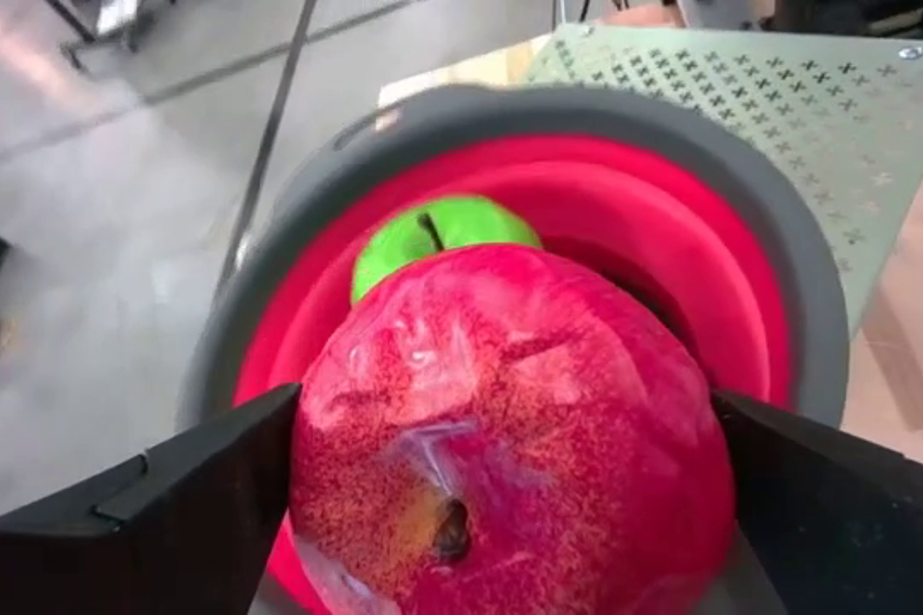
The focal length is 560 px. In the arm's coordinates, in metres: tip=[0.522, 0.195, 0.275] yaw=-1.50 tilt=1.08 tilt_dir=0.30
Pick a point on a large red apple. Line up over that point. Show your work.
Large red apple: pixel (513, 434)
Where the gripper would land: (507, 408)
Gap right in the image ≈ 0.009 m
Gap up in the image ≈ -0.022 m
Image right, in the arm's axes = (cos(yaw), sin(yaw)) = (cos(-1.50), sin(-1.50)) = (0.071, -0.997)
Image up, in the arm's axes = (-sin(yaw), cos(yaw)) = (0.997, 0.071)
Move = gap right × image right + gap up × image up = 0.009 × (0.071, -0.997) + (-0.022) × (0.997, 0.071) = (-0.021, -0.011) m
Target = tip + move = (0.522, 0.195) + (-0.021, -0.011) = (0.501, 0.184) m
Length of the move = √((-0.021)² + (-0.011)²) = 0.024 m
Lined up before the move (within 0.02 m)? 0.024 ≥ 0.02, so no
